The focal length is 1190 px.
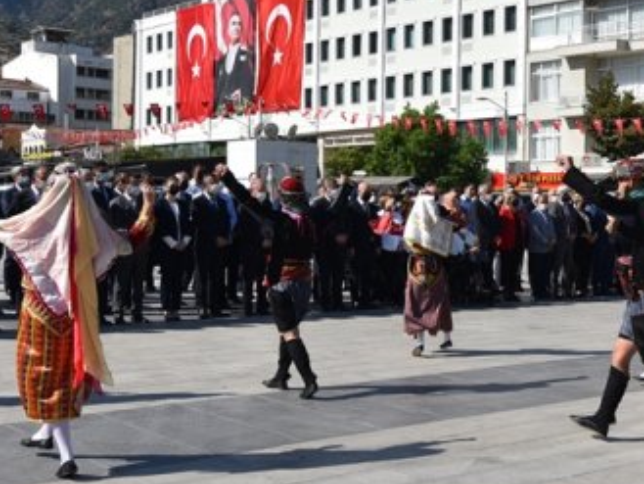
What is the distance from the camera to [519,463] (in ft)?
24.8

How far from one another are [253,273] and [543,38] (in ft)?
145

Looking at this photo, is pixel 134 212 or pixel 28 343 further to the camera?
pixel 134 212

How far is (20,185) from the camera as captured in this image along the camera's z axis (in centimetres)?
1590

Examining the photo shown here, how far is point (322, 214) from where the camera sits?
16835 mm

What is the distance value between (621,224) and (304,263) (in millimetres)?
3341

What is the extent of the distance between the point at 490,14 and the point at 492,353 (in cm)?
5193

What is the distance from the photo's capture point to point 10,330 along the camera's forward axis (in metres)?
15.3

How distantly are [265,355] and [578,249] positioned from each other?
992 cm

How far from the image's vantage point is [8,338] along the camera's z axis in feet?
47.7

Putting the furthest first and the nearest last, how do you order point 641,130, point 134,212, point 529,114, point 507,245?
1. point 529,114
2. point 641,130
3. point 507,245
4. point 134,212

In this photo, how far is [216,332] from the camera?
49.8 feet

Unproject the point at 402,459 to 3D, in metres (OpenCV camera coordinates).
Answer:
(0.52, 1.41, 7.76)

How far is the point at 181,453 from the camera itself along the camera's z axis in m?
8.14

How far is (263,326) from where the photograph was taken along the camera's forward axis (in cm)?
1588

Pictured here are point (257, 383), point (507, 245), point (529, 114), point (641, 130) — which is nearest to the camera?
point (257, 383)

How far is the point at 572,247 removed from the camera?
20.7 meters

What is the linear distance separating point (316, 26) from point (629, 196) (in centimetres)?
7035

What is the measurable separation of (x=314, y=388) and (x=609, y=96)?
4108cm

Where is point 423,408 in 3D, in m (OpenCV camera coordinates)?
(0.82, 1.33, 9.56)

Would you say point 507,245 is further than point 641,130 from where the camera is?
No

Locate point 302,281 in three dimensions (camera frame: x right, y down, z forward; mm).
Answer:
(-157, 337, 10421)

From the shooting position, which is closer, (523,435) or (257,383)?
(523,435)
